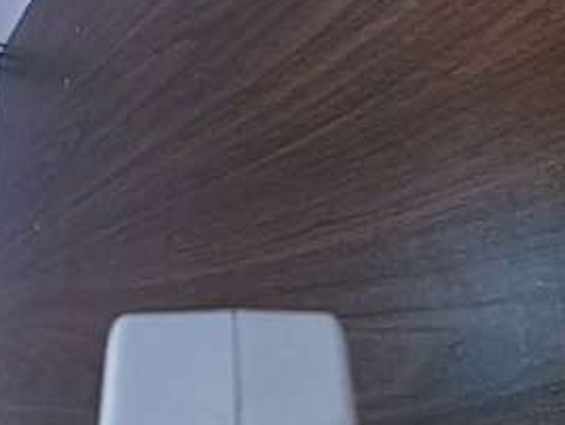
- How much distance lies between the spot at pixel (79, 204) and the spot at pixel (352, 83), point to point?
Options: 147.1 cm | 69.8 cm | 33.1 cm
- 33.1 cm
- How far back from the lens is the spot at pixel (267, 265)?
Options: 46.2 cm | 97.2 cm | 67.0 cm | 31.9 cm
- 31.9 cm
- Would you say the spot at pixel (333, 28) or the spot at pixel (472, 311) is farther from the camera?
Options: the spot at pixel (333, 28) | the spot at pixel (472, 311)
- the spot at pixel (333, 28)
